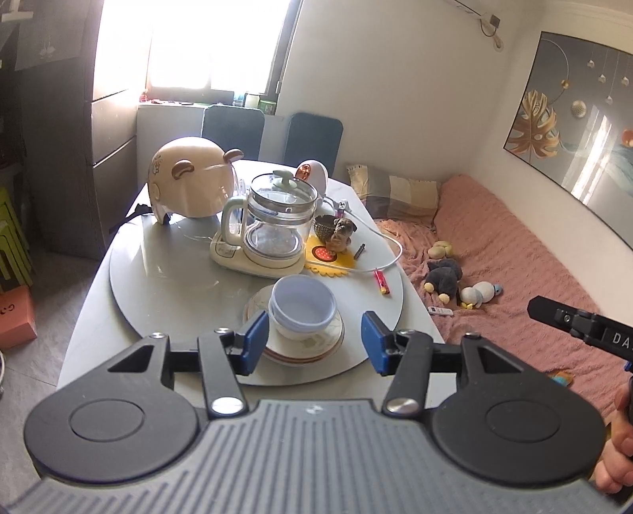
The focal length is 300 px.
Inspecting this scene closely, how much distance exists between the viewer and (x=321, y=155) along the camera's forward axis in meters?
1.911

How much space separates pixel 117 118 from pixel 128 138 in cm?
21.2

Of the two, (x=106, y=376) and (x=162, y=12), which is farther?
(x=162, y=12)

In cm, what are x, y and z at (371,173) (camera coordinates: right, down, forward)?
(37.3, -56.8, 200.8)

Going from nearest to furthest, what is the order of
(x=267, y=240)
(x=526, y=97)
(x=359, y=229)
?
(x=267, y=240)
(x=359, y=229)
(x=526, y=97)

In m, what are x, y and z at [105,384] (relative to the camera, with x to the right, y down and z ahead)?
(-0.055, 0.033, 0.060)

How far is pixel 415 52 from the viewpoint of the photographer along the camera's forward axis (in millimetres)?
1624

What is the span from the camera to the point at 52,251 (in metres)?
1.445

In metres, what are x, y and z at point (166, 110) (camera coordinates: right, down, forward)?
(-0.908, -0.884, 1.531)

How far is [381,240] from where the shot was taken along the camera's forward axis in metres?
1.019

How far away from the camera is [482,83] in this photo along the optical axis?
1778 millimetres

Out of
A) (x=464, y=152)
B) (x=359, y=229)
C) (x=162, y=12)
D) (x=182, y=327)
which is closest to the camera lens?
(x=182, y=327)

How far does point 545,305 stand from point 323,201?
0.948 m

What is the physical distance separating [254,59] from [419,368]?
204.2 cm

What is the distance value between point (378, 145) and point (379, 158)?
0.306 ft

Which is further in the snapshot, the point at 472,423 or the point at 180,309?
the point at 180,309

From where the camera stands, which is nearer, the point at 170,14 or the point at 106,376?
the point at 106,376

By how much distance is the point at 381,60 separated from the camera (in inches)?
64.77

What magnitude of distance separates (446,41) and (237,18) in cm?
140.8

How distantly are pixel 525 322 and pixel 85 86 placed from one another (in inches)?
98.47

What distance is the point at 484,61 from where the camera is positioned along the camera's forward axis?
5.463 ft

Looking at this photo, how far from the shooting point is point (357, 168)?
6.557ft

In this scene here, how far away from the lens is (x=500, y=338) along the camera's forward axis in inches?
52.73
